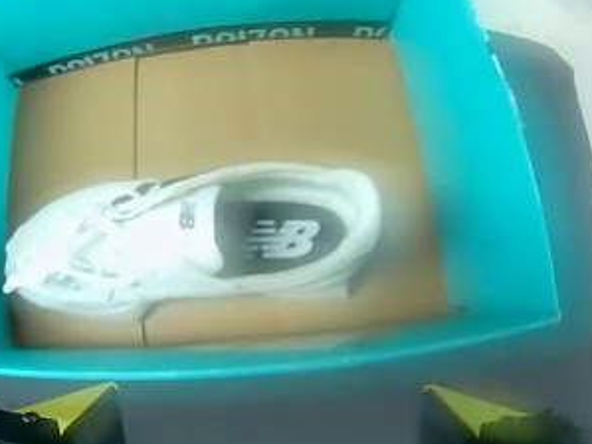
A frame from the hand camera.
For this image, determine the depth of the shoebox near <321, 42>. [mm]

approx. 366 mm

How far does the camera sit from the white sneaker near <111, 250>, in mm?

approx. 250 mm

Can the hand, opened 100 mm, get around the white sneaker near <111, 250>? Yes or no?

yes

